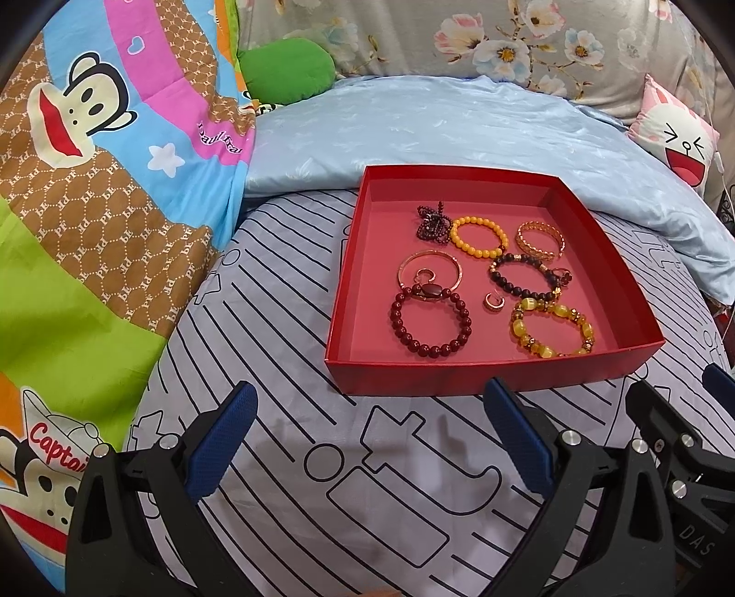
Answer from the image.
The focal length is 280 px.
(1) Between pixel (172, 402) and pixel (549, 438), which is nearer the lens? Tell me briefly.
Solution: It looks like pixel (549, 438) is nearer.
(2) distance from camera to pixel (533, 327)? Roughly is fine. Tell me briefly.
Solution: I'd estimate 19 centimeters.
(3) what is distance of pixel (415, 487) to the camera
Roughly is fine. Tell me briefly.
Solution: Roughly 14 centimeters.
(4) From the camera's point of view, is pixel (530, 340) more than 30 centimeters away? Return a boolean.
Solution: false
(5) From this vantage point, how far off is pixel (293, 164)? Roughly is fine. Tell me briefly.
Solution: It's about 34 centimeters away.
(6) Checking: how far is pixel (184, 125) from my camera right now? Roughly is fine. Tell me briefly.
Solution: Looks like 32 centimeters.
